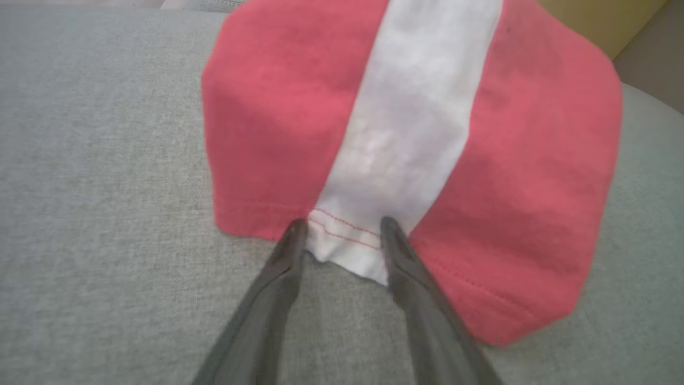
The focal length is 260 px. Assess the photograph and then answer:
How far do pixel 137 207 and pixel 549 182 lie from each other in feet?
0.502

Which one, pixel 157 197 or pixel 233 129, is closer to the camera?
pixel 233 129

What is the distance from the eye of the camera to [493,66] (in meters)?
0.088

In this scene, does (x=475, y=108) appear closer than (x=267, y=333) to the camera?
No

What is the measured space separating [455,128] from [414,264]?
45 mm

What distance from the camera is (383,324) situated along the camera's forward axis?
95 millimetres

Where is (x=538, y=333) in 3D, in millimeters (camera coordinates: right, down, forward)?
(82, 54, 105)

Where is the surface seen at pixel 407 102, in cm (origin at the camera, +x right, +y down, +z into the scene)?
(2.1, -3.2, 8.2)

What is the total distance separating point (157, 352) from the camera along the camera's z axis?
77mm

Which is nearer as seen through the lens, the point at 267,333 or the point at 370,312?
the point at 267,333

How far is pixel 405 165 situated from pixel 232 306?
76mm

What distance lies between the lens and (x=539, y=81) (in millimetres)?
99

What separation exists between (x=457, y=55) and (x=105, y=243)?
0.136 metres

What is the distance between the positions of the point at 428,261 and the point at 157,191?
0.112 meters

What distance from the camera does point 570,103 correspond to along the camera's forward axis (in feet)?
0.334

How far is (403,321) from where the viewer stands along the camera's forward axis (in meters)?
0.097

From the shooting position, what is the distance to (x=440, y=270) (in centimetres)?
9.9

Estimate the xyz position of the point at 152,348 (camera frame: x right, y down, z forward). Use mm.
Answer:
(-58, 44, 77)

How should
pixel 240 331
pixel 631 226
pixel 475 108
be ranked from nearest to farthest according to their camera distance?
pixel 240 331 < pixel 475 108 < pixel 631 226

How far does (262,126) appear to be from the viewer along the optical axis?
0.080 metres

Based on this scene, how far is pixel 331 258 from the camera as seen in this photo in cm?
10.4

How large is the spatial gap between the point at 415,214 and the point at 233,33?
8.2cm

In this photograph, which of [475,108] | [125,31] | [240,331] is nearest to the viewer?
[240,331]
